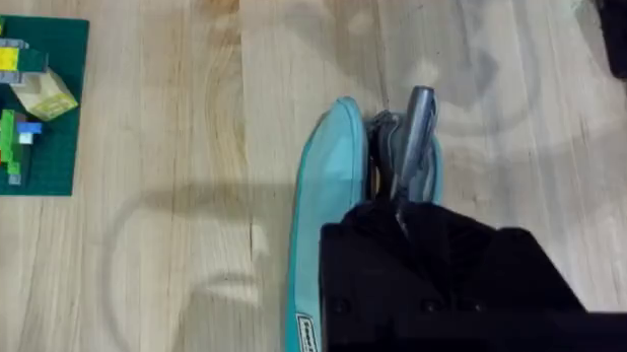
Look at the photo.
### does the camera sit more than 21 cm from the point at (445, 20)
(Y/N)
Y.

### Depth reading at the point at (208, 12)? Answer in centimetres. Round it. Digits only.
35

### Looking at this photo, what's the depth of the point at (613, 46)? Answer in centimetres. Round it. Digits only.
39

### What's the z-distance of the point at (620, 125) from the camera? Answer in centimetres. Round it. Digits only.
38

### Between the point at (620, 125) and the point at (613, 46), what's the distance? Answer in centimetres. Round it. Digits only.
8

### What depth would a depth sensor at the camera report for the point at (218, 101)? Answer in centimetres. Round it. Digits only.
34

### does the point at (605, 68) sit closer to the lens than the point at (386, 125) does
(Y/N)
N.

